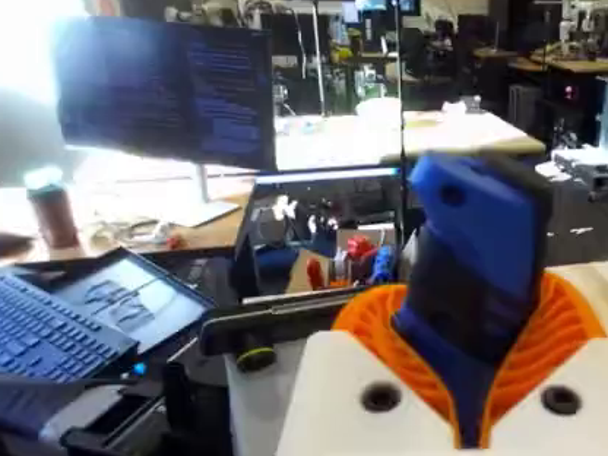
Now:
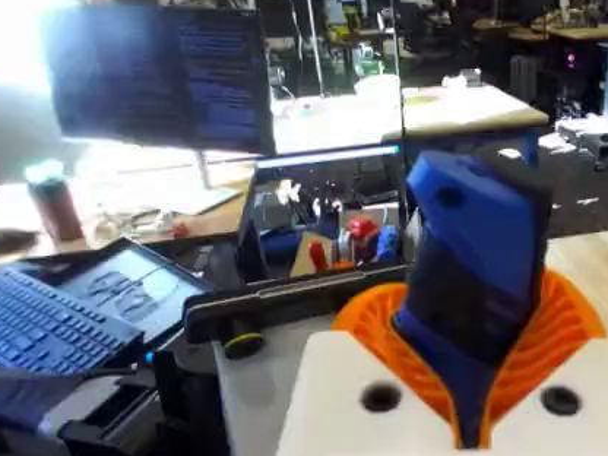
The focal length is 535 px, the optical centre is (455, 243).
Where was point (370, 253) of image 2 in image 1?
[366, 273]
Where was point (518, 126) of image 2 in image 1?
[515, 153]
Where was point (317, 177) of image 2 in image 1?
[314, 195]
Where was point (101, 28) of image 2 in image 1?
[111, 40]
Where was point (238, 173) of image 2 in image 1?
[237, 187]
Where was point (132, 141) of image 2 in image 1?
[134, 151]
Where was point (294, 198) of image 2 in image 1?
[290, 214]
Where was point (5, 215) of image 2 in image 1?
[1, 219]
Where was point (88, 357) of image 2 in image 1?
[81, 365]
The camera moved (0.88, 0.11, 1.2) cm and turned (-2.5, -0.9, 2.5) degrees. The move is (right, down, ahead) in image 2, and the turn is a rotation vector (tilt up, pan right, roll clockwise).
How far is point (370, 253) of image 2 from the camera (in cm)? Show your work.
In image 1: (366, 273)
Lens distortion: small
Without the rotation = (366, 273) rotated by (2.5, 0.9, -2.5) degrees = (376, 253)
Parallax in x = 376 - 370 = 6 px, too small to triangulate
Estimated depth ≈ 108.4 cm
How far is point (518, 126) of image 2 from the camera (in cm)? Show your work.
In image 1: (515, 153)
Lens distortion: small
Without the rotation = (515, 153) rotated by (2.5, 0.9, -2.5) degrees = (520, 126)
Parallax in x = 520 - 518 = 2 px, too small to triangulate
Estimated depth ≈ 222.6 cm
